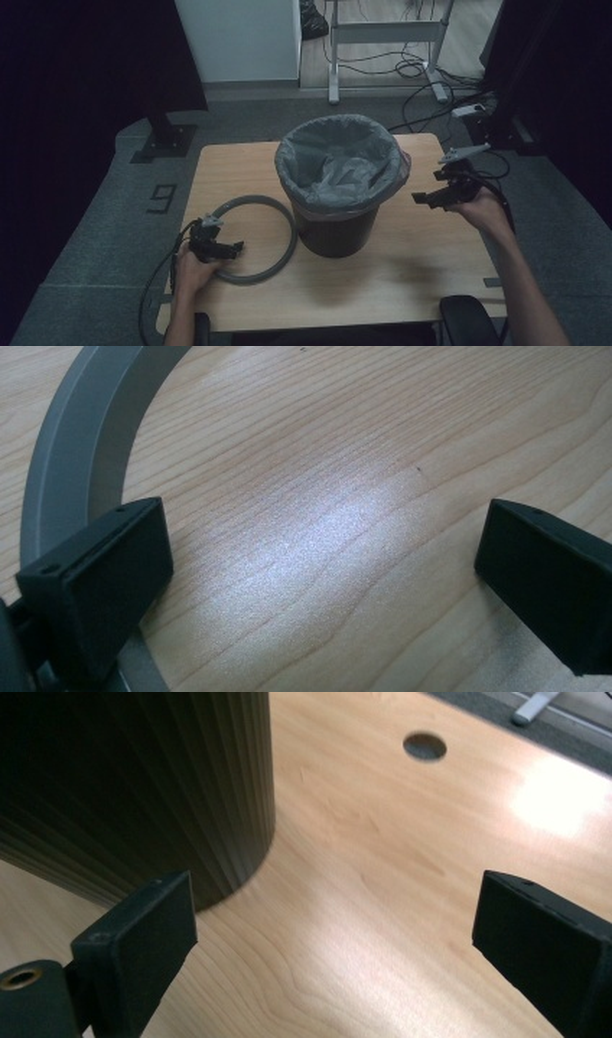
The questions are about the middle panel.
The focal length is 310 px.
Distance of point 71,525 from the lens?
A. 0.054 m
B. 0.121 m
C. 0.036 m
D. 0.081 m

D.

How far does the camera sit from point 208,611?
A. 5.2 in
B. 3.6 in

B.

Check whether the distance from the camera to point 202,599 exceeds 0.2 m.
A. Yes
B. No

B.

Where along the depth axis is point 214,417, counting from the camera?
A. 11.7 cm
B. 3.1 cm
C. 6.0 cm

A.

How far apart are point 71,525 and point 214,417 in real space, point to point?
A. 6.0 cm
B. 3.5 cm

A.

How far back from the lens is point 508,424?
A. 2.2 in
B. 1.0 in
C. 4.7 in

C.

